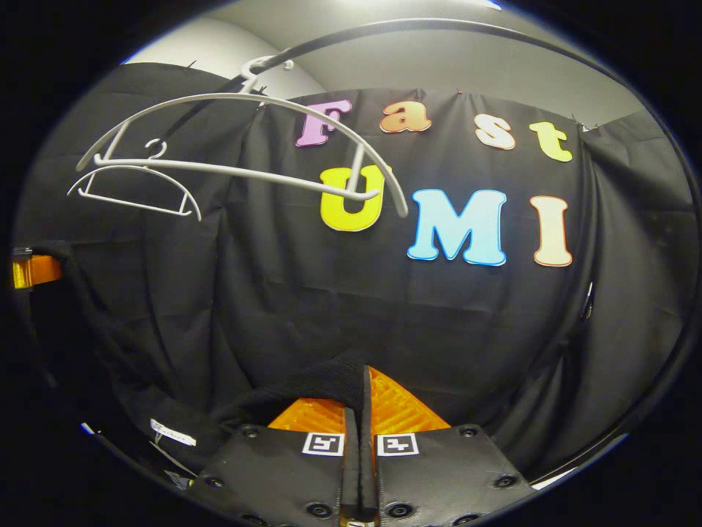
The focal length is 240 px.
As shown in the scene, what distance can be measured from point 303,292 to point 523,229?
2.895 ft

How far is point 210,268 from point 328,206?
2.128 feet

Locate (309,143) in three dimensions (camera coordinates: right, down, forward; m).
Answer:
(-0.203, -0.656, 0.978)

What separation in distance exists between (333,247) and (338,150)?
503mm

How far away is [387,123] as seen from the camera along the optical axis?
87.5 centimetres

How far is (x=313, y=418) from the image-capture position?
0.265 ft

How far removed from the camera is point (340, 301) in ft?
2.85

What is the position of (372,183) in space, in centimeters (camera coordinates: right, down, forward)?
(8.3, -35.9, 87.2)

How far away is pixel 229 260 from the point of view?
98.9cm

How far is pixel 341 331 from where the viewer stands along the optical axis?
85.1 centimetres

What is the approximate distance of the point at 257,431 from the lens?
6.0cm

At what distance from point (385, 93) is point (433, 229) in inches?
34.17

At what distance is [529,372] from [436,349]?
43.5 cm

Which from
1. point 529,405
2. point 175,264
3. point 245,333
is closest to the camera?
point 529,405

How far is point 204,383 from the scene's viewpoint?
83.4 cm

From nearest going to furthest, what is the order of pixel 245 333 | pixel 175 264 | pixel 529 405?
pixel 529 405 < pixel 175 264 < pixel 245 333

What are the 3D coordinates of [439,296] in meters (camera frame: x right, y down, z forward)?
(0.307, 0.130, 0.760)

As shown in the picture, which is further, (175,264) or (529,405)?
(175,264)

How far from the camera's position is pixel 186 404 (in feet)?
2.33

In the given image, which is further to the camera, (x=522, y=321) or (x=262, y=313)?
(x=262, y=313)

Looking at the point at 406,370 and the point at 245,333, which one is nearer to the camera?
the point at 406,370

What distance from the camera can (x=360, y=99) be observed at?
0.92 metres

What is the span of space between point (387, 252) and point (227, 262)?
2.388 feet
